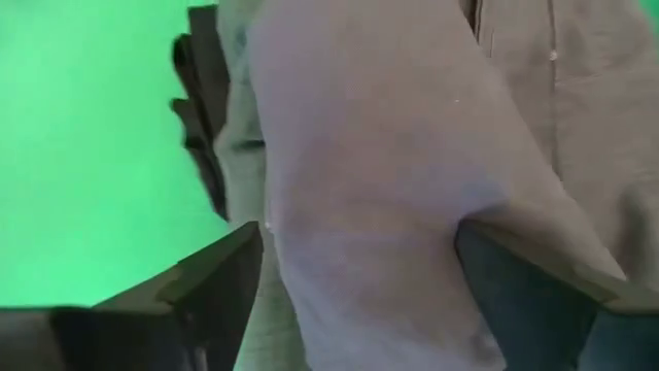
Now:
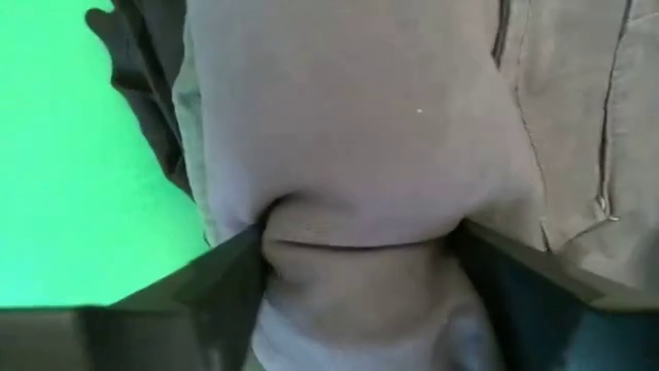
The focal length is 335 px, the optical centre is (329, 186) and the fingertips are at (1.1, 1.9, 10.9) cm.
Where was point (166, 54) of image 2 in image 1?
[214, 120]
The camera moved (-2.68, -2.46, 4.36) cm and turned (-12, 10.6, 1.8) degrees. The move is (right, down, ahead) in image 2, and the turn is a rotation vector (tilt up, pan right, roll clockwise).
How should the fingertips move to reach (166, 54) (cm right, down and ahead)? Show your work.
Same point in image 1: (214, 120)
Lens distortion: too large to triangulate
Depth by eye ≈ 14.4 cm
Right of the camera = (x - centre x) · depth / focal length = (166 - 329) · 14.4 / 335 = -7.0 cm
Down from the camera = (y - centre y) · depth / focal length = (54 - 186) · 14.4 / 335 = -5.7 cm
From the fingertips = (right, down, depth) - fingertips = (-7.0, -5.7, 14.4) - (1.1, 1.9, 10.9) = (-8.1, -7.6, 3.5) cm
Would closing now pinch that exact spot? no
